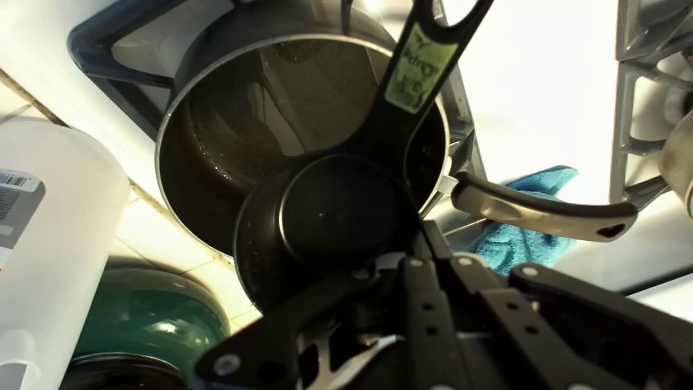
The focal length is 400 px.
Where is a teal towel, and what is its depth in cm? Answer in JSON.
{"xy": [511, 245], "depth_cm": 43.6}
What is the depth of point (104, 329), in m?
0.39
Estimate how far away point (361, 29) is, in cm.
21.8
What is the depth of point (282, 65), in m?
0.32
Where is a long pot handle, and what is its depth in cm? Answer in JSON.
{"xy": [588, 222], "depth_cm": 29.8}
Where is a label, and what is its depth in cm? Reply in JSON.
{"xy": [426, 54], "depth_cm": 13.2}
